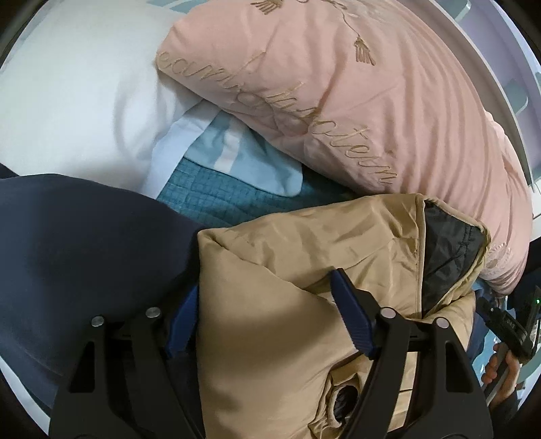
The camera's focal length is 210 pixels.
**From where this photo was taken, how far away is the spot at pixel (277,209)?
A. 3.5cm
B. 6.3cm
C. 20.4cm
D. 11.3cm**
C. 20.4cm

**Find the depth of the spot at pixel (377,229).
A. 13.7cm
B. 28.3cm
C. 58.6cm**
A. 13.7cm

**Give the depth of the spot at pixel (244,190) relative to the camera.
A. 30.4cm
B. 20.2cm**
B. 20.2cm

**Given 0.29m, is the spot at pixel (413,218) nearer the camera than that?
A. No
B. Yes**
B. Yes

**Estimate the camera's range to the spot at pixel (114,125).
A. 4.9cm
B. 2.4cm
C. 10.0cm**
C. 10.0cm

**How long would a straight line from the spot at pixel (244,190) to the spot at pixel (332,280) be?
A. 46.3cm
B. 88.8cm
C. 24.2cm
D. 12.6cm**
D. 12.6cm

